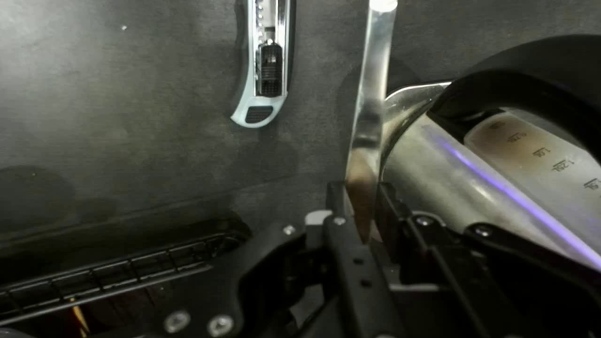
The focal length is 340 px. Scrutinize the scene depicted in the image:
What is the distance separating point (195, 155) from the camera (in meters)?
0.274

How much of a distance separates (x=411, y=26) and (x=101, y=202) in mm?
280

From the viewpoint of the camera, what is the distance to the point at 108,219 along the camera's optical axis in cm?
28.3

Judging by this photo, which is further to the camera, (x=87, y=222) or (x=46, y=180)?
(x=87, y=222)

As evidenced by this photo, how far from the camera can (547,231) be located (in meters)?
0.179

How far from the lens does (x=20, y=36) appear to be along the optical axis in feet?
0.688

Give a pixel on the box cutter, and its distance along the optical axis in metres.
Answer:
[271, 65], 0.236 metres

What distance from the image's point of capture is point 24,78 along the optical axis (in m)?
0.221

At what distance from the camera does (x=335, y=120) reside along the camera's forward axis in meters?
0.290

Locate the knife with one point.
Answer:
(373,94)

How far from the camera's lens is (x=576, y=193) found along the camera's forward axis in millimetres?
161

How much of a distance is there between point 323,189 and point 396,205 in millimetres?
177

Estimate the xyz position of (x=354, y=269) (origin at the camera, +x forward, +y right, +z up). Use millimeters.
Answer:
(93, 14, -27)

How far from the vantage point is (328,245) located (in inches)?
4.30

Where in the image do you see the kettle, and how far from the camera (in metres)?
(436,173), 0.248 metres

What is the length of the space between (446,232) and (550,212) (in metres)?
0.090

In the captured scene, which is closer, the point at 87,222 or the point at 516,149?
the point at 516,149

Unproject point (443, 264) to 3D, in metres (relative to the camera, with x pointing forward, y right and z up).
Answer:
(0.096, 0.039, -0.026)

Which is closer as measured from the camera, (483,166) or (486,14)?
(483,166)

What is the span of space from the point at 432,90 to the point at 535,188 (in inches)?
5.11
